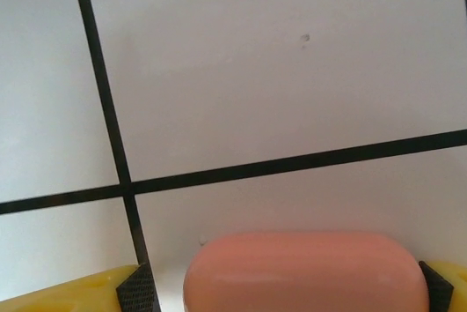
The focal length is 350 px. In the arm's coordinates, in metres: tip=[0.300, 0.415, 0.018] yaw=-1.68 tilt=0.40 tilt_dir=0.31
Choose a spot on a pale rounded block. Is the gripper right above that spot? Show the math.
Pale rounded block: pixel (271, 295)
Going straight down, the gripper lands at: (281, 281)
Offset right in the picture ~ 0.000 m
Offset up in the picture ~ 0.003 m
Picture right, in the arm's axes = (cos(yaw), sin(yaw)) = (cos(-1.68), sin(-1.68)) = (-0.109, -0.994)
Picture up, in the arm's axes = (-sin(yaw), cos(yaw)) = (0.994, -0.109)
Move = offset right * picture right + offset up * picture up = 0.000 * (-0.109, -0.994) + 0.003 * (0.994, -0.109) = (0.003, 0.000) m
Goal = tip + move = (0.300, 0.415) + (0.003, 0.000) = (0.303, 0.415) m
Length of the move = sqrt(0.003**2 + 0.000**2) = 0.003 m
Lined up (within 0.02 m)? 0.003 < 0.02, so yes
